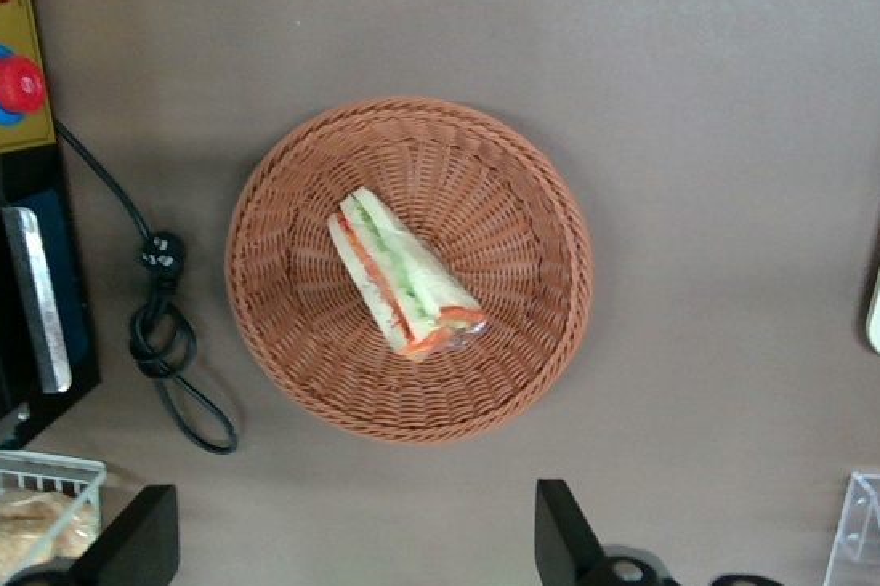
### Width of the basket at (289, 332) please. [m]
0.294m

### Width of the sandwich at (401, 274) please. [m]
0.062m

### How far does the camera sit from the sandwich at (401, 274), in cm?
46.0cm

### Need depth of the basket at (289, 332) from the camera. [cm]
53.7cm

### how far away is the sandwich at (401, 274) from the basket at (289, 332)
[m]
0.139m

